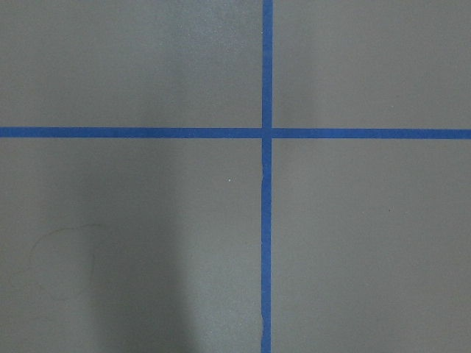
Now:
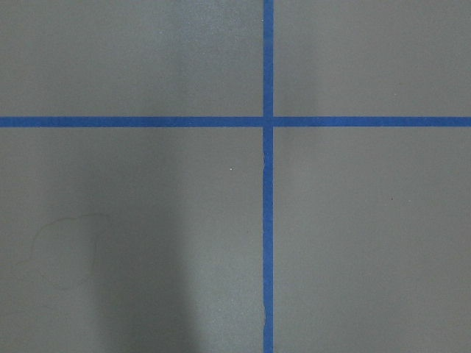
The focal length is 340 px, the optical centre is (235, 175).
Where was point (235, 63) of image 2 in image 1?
[234, 75]
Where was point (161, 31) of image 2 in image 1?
[161, 43]
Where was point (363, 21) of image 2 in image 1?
[361, 34]
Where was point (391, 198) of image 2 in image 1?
[388, 210]
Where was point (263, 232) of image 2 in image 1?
[262, 243]
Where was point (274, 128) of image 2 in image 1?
[273, 139]
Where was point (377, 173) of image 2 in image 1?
[375, 185]
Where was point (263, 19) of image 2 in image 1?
[262, 31]
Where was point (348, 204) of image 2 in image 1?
[346, 215]
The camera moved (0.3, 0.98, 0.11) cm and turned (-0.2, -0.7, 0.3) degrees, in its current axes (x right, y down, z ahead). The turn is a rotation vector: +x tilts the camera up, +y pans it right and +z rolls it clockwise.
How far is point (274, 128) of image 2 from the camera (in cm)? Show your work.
Match in image 1: (273, 139)
Lens distortion: small
With the camera's turn undone = (273, 139) rotated by (0.2, 0.7, -0.3) degrees = (277, 138)
Disparity in y = 138 - 128 = 10 px
Pixels from centre = 138 - 175 = -37 px
Depth = (focal length * move down - pixels from centre * move ahead) / disparity = (340 * 0.98 - (-37) * 0.11) / 10 = (333.2 - (-4.07)) / 10 = 337.27 / 10 = 33.7 cm
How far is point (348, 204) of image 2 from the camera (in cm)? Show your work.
Match in image 1: (346, 215)
Lens distortion: small
With the camera's turn undone = (346, 215) rotated by (0.2, 0.7, -0.3) degrees = (351, 213)
Disparity in y = 213 - 204 = 9 px, too small to triangulate
Estimated depth ≈ 34.5 cm
